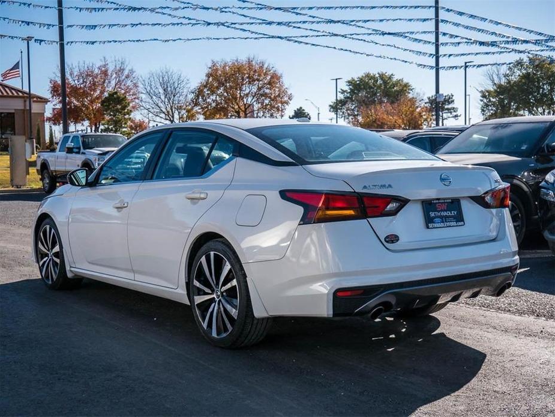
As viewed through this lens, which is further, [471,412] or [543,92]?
[543,92]

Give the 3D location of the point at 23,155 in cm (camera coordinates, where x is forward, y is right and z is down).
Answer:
(2634, -905, -189)

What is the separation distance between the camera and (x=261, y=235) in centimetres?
474

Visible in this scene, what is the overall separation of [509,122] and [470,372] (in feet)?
23.6

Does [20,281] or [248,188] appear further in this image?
[20,281]

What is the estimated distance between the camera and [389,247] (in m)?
4.54

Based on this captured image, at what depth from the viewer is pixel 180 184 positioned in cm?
561

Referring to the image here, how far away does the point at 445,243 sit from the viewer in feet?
15.6

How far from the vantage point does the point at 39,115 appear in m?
66.7

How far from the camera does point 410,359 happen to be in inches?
193

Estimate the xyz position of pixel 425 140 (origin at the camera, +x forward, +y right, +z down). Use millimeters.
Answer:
(15688, 3135, -1446)

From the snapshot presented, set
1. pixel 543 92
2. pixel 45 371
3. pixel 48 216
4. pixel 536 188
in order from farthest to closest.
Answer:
pixel 543 92, pixel 536 188, pixel 48 216, pixel 45 371

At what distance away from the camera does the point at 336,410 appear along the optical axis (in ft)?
13.0

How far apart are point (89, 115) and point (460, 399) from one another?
197ft

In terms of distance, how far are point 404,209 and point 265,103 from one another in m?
53.7

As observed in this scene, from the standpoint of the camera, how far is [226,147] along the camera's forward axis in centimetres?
546

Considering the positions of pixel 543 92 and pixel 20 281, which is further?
pixel 543 92

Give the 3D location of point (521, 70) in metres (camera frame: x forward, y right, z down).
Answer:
(59.44, 19.60, -11.08)

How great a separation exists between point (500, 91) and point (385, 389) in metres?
60.2

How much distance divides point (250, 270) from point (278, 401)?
991mm

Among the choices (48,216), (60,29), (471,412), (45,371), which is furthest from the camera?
(60,29)

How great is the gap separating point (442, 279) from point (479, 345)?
2.77ft

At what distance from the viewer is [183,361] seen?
16.0 feet
